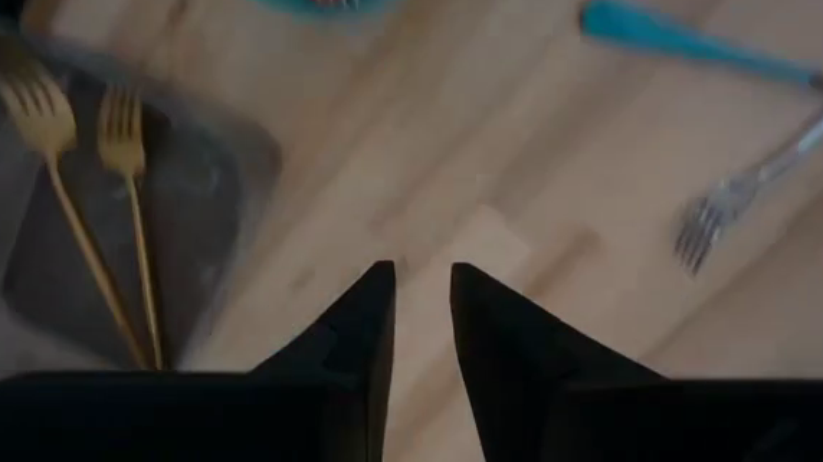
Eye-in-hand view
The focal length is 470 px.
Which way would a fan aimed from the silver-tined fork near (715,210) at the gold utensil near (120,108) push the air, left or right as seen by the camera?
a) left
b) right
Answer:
a)
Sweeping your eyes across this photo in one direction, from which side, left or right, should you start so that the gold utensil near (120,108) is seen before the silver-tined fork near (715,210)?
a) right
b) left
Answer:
b)
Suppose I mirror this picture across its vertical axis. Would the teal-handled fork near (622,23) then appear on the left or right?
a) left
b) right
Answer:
a)
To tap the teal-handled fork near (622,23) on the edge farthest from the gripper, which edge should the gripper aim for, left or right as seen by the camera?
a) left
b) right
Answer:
b)
